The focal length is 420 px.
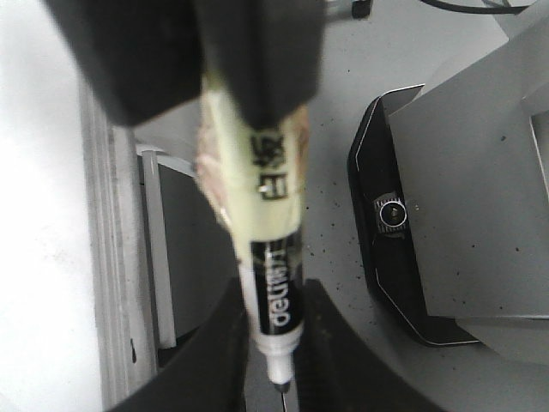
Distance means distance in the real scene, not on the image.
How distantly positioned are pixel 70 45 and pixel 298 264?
60 millimetres

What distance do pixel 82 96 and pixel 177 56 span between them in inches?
4.54

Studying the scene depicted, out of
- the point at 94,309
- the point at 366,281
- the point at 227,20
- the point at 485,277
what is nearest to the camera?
the point at 227,20

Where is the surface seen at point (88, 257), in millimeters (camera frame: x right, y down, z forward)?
(-70, 26, 160)

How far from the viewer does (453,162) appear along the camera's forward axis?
603 millimetres

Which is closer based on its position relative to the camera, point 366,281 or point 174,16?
point 174,16

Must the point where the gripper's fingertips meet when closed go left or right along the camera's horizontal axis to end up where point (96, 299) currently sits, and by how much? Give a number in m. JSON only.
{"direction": "left", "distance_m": 0.066}

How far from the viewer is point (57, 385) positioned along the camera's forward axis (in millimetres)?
145

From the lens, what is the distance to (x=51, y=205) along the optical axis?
0.16 meters

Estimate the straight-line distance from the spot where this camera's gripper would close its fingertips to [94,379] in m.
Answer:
0.08

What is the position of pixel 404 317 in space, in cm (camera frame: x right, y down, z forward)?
(26.9, 26.7, 88.7)

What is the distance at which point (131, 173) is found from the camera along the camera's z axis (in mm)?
175

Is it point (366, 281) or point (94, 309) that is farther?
point (366, 281)

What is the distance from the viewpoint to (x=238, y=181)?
0.08 meters

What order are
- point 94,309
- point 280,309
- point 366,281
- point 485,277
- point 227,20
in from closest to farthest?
1. point 227,20
2. point 280,309
3. point 94,309
4. point 485,277
5. point 366,281

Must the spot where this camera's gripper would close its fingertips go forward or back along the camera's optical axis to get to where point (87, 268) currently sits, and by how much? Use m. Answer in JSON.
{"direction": "forward", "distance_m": 0.042}

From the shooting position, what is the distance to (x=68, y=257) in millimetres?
156

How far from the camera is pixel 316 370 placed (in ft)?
0.27

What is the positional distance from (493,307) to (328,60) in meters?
0.68

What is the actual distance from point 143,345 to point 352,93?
92.7cm

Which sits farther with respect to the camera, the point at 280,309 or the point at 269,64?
the point at 280,309

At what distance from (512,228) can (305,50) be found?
519 mm

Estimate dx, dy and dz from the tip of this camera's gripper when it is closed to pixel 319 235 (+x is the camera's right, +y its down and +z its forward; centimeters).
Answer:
(10.2, 7.4, 85.2)

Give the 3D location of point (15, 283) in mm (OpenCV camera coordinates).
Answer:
(-88, 32, 144)

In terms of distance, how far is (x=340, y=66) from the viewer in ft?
3.38

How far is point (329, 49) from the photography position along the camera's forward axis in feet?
3.42
